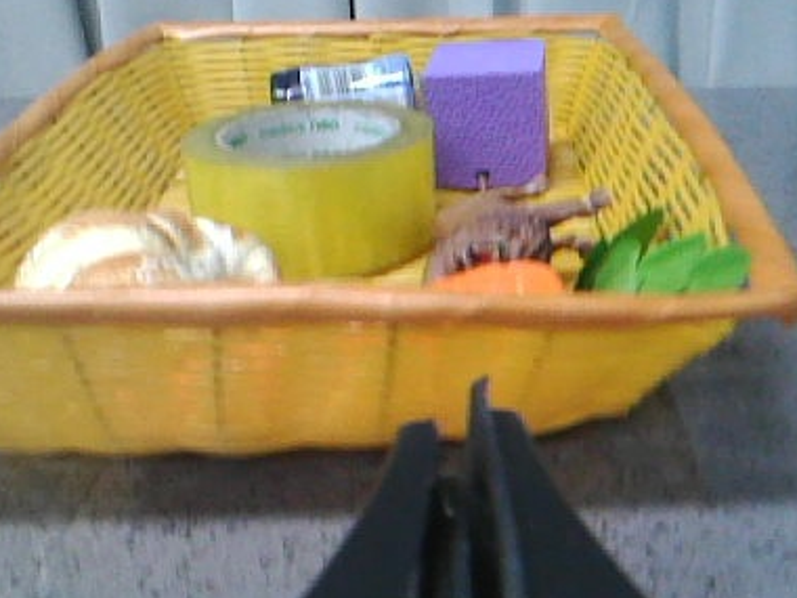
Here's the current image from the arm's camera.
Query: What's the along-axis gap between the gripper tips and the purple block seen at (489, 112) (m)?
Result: 0.394
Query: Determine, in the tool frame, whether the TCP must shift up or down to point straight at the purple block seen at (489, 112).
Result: down
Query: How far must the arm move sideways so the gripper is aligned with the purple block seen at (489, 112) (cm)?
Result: right: 1.7
